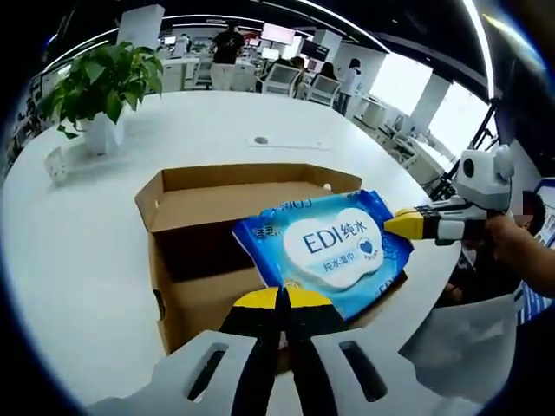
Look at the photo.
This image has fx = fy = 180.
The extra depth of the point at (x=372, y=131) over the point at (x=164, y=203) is 362.4 cm.
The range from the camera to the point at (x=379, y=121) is 395.4 cm.
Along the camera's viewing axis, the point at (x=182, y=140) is 41.3 cm out.
